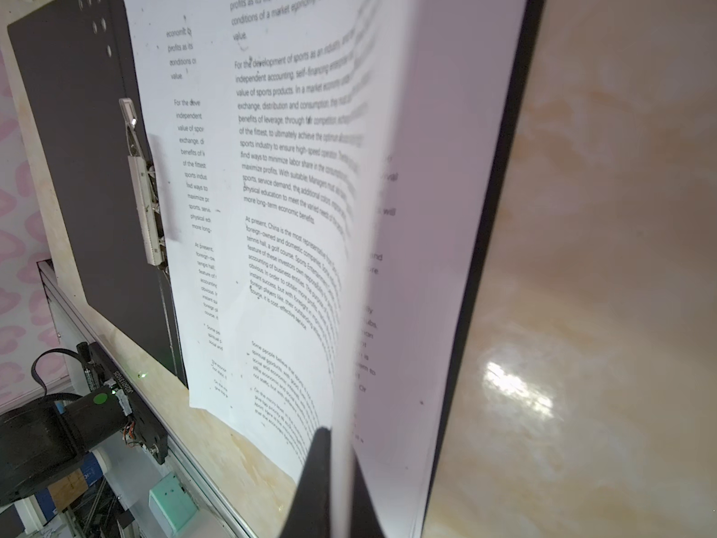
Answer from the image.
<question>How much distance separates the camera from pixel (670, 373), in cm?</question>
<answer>10 cm</answer>
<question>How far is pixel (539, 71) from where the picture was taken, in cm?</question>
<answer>9 cm</answer>
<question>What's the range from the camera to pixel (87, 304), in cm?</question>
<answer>41 cm</answer>
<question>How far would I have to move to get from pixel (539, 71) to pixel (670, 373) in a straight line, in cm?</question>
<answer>9 cm</answer>
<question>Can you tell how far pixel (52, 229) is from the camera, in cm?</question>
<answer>40 cm</answer>
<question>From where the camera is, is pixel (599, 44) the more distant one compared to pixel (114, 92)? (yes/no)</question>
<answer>no</answer>
